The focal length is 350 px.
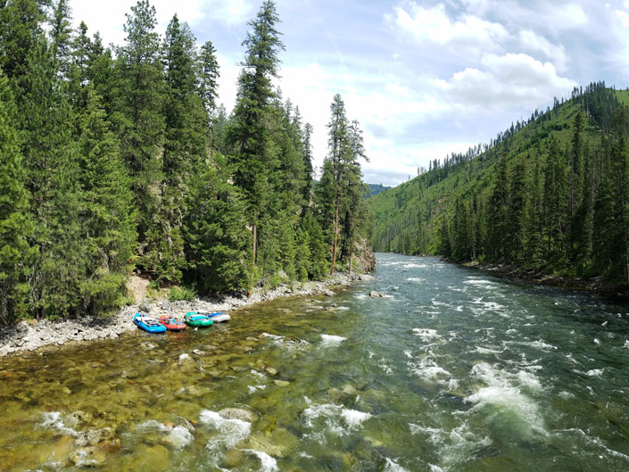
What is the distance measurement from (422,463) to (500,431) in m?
3.48

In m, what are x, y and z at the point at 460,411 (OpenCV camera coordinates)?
(5.43, 6.51, 12.76)

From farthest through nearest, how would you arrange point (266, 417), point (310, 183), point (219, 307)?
1. point (310, 183)
2. point (219, 307)
3. point (266, 417)

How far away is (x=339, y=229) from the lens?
51.9 meters

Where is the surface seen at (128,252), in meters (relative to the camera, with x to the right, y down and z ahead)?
(-12.00, 1.04, 22.95)

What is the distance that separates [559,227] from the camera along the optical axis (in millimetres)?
62093

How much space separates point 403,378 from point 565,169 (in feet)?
233

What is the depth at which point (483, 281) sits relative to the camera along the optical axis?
54.5m

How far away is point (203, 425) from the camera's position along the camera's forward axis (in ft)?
37.4

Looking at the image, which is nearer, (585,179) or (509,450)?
(509,450)

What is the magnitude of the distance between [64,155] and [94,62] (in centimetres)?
1320

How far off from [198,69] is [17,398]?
45.9 metres

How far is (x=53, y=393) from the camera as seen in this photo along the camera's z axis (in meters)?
13.1

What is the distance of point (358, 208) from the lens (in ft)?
168

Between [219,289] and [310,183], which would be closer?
[219,289]

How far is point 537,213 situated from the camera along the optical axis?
63604 mm

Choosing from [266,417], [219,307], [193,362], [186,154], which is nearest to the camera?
[266,417]

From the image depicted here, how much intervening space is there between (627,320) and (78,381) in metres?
36.7

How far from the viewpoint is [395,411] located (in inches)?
502

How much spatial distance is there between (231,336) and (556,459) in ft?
53.9

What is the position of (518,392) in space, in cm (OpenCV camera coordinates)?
(850, 649, 1425)

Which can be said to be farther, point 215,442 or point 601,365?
point 601,365

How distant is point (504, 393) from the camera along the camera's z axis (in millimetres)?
14178
